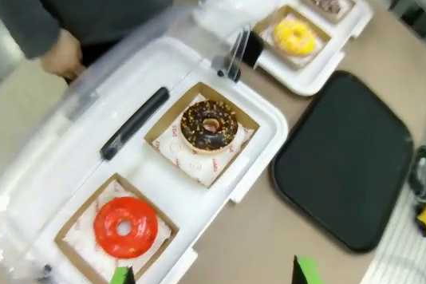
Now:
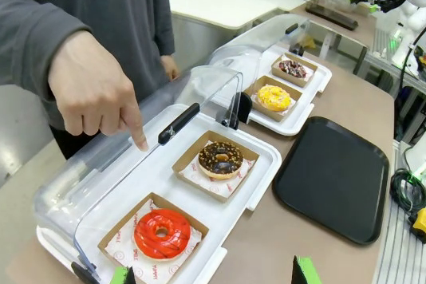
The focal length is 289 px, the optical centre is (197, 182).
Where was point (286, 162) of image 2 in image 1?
[292, 136]
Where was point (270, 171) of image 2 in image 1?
[269, 147]
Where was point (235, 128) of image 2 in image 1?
[236, 79]
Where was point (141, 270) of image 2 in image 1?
[102, 265]
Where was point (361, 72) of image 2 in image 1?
[400, 7]
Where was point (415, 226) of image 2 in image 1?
[420, 217]
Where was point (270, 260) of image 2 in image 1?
[247, 264]
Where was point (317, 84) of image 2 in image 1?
[351, 26]
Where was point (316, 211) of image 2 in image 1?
[315, 206]
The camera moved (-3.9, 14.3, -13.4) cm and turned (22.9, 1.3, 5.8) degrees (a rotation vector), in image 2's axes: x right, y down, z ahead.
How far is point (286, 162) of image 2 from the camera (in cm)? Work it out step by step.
In image 1: (292, 136)
Lens distortion: too large to triangulate
Estimated depth ≈ 63.4 cm
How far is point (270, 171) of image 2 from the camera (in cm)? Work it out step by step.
In image 1: (269, 147)
Lens distortion: small
Without the rotation = (269, 147) rotated by (-22.9, -1.3, -5.8) degrees = (266, 257)
Parallax in y = 257 − 171 = 86 px
Pixels from centre = 257 − 182 = 75 px
Depth = (focal length × move down − pixels from centre × move ahead) ÷ parallax = (289 × 14.3 − 75 × (-13.4)) ÷ 86 = (4132.7 − (-1005)) ÷ 86 = 5137.7 ÷ 86 = 59.7 cm
